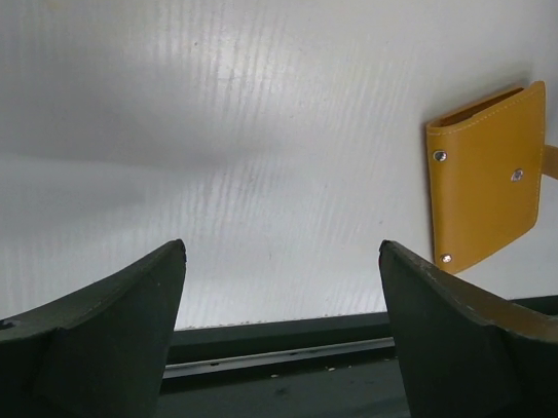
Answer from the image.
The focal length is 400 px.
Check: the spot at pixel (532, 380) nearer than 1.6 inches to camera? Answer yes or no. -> No.
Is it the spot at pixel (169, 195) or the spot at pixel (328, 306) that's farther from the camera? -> spot at pixel (328, 306)
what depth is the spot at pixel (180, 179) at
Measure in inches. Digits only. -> 6.9
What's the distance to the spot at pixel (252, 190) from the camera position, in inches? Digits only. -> 7.5
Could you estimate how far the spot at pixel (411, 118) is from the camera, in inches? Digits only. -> 8.2
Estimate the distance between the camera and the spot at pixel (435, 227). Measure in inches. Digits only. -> 9.4
